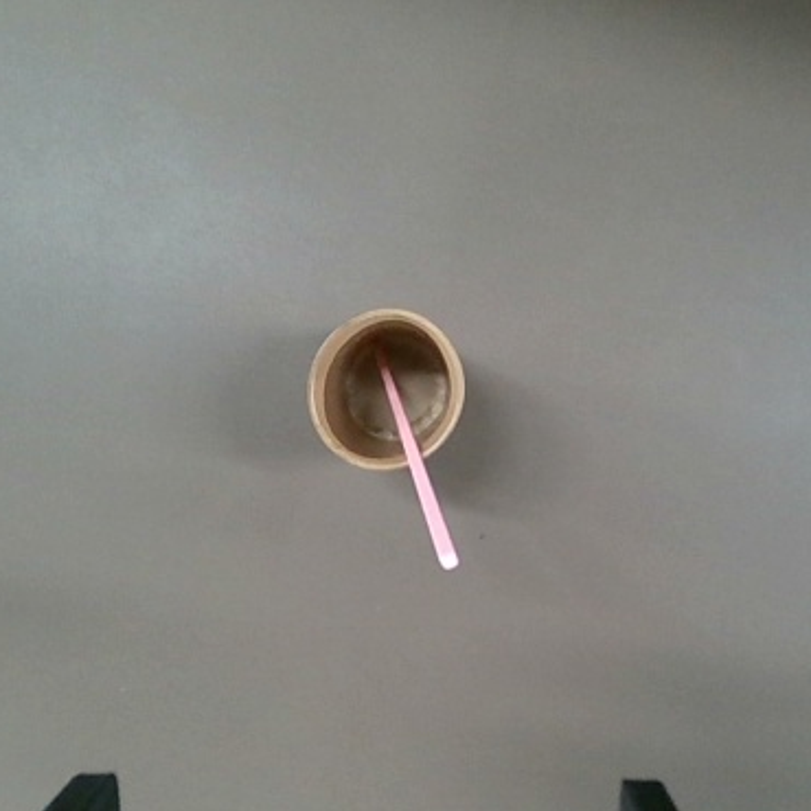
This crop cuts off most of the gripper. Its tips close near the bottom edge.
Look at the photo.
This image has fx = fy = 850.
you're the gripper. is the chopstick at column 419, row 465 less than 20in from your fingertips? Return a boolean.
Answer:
True
